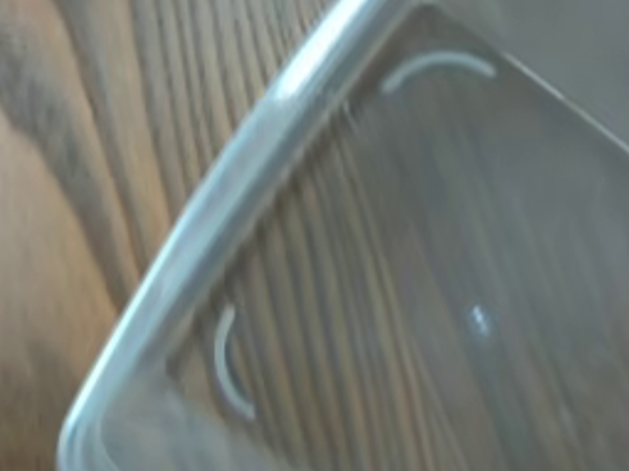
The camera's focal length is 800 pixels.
The distance between the camera and pixel (11, 378) comes out to 272 mm.
The camera depth at pixel (524, 1) is 285 mm.
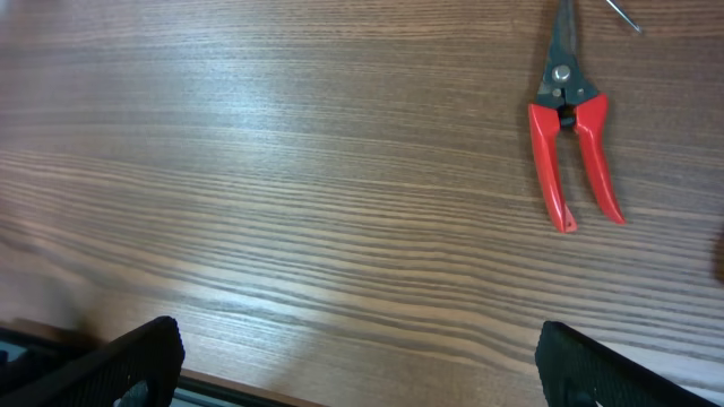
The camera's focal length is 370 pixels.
The distance between the camera and pixel (439, 282) comes out to 315 mm.
The camera depth at pixel (42, 187) is 433 mm.
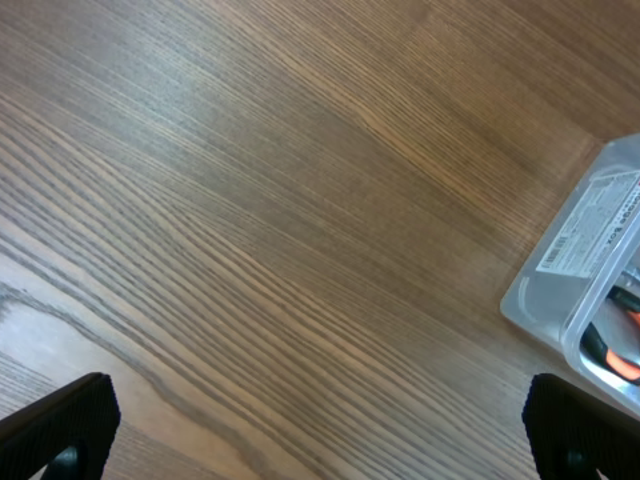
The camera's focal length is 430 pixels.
The distance between the camera and pixel (380, 87) comes out to 310 mm.
The camera depth at pixel (564, 158) is 327 mm.
